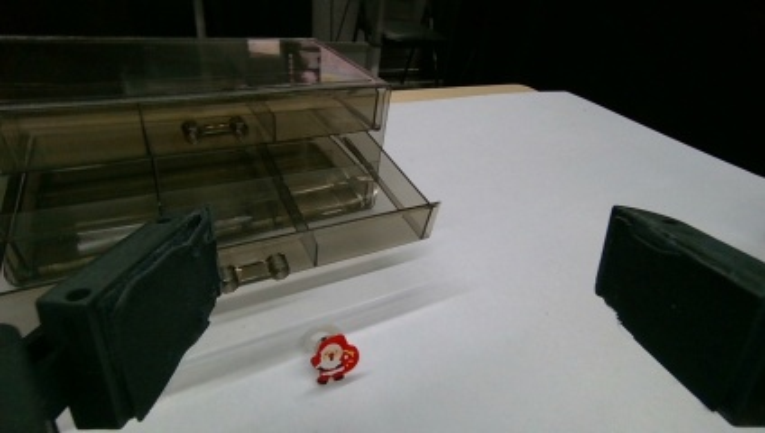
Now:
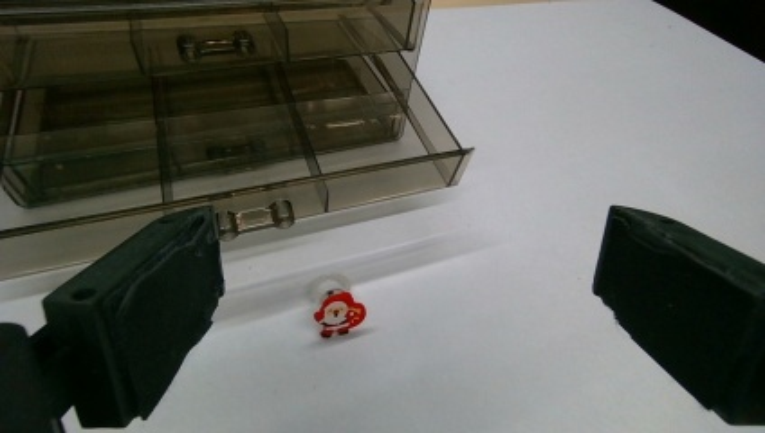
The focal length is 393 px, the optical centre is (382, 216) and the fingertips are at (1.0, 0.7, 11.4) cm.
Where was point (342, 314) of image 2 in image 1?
[337, 357]
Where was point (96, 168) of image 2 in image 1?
[90, 245]
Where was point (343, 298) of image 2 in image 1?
[338, 340]
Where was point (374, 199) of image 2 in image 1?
[357, 253]
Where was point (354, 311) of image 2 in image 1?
[348, 353]
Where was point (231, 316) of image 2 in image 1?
[228, 372]
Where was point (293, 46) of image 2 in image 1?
[279, 127]
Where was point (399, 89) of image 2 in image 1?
[369, 162]
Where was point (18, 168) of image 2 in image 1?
[18, 246]
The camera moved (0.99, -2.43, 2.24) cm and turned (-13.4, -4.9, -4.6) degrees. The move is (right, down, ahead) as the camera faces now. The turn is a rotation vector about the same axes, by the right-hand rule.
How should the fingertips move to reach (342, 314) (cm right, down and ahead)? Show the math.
Match in image 1: (337, 357)
Lens distortion: small
Without the rotation = (337, 357) rotated by (13.4, 4.9, 4.6) degrees = (365, 257)
Disparity in y = 257 - 314 = -57 px
Pixels from centre = 257 - 216 = 41 px
Depth = (focal length * move down - pixels from centre * move ahead) / disparity = (393 * (-2.43) - 41 * 2.24) / (-57) = (-954.99 - 91.84) / (-57) = -1046.83 / (-57) = 18.4 cm
Right of the camera = (x - centre x) * depth / focal length = (342 - 382) * 18.4 / 393 = -1.9 cm
Down from the camera = (y - centre y) * depth / focal length = (314 - 216) * 18.4 / 393 = 4.6 cm
Offset = (right, down, depth) - fingertips = (-1.9, 4.6, 18.4) - (1.0, 0.7, 11.4) = (-2.9, 3.9, 7.0) cm
Between the fingers? no
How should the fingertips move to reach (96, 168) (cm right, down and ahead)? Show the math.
Match in image 1: (90, 245)
Lens distortion: small
Without the rotation = (90, 245) rotated by (13.4, 4.9, 4.6) degrees = (137, 132)
Disparity in x = 137 - 96 = 41 px
Pixels from centre = 137 - 382 = -245 px
Depth = (focal length * move right - pixels from centre * move ahead) / disparity = (393 * 0.99 - (-245) * 2.24) / 41 = (389.07 - (-548.8)) / 41 = 937.87 / 41 = 22.9 cm
Right of the camera: about -16.9 cm
Down from the camera: about -2.8 cm
Offset = (right, down, depth) - fingertips = (-16.9, -2.8, 22.9) - (1.0, 0.7, 11.4) = (-17.9, -3.5, 11.5) cm
Between the fingers? no
